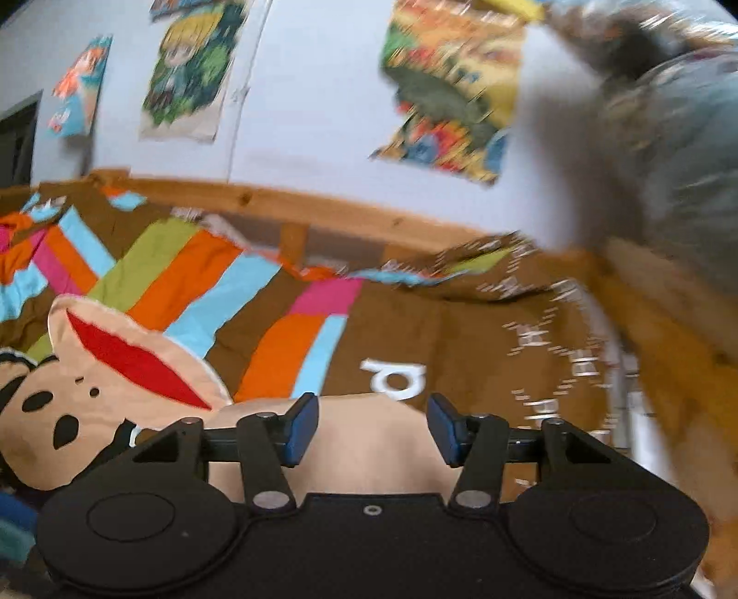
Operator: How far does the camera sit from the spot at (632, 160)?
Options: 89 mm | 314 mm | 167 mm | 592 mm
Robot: 314 mm
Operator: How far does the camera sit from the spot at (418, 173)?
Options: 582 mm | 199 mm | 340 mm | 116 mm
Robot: 582 mm
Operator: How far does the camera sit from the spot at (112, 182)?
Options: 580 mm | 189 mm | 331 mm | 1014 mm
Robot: 580 mm
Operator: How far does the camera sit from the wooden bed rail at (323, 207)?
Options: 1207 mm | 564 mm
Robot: 564 mm
